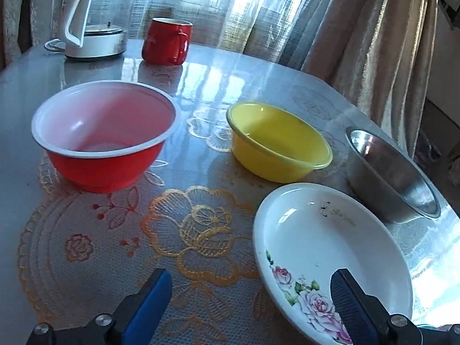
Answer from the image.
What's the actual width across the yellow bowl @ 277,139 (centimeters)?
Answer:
about 9.6 cm
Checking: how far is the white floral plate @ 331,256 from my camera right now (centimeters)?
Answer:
about 19.1 cm
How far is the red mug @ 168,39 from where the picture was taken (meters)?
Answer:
about 0.321 m
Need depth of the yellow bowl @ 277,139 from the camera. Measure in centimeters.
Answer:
about 27.8 cm
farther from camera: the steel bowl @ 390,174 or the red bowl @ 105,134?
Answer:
the steel bowl
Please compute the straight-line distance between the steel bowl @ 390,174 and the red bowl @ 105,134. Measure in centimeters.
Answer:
about 36.8 cm
